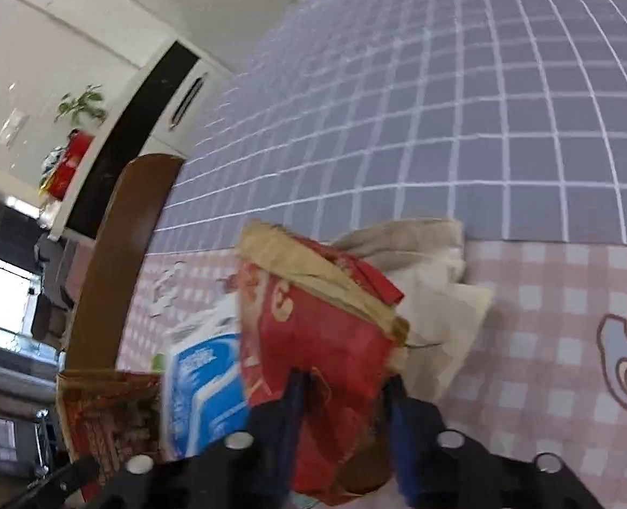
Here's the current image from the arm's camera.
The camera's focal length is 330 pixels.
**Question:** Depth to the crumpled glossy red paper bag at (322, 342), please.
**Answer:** Approximately 107 mm.

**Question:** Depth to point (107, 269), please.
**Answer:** Approximately 490 mm.

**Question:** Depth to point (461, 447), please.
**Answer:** Approximately 64 mm.

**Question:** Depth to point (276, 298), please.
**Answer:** Approximately 122 mm.

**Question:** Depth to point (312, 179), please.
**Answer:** Approximately 261 mm.

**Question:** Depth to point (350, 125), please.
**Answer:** Approximately 261 mm.

